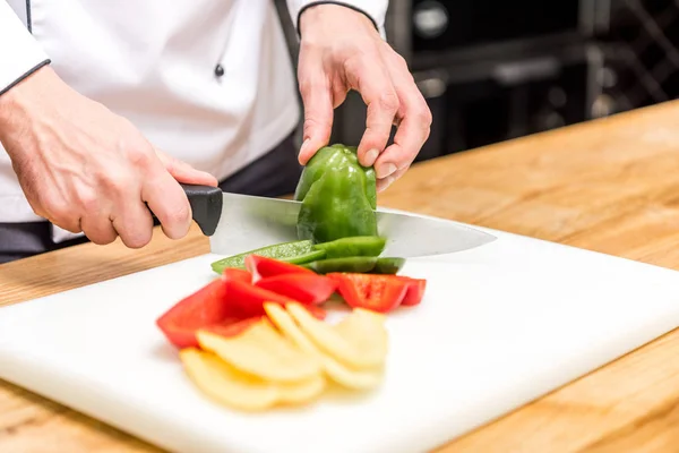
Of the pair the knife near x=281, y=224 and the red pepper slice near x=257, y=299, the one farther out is the knife.
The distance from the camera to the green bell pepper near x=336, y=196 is 4.5 ft.
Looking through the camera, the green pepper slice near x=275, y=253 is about 4.5 ft away.
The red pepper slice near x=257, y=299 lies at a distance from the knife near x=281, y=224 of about 0.8 ft.
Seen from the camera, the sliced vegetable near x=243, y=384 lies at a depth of 3.6 ft.
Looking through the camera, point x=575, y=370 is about 3.9 ft away.
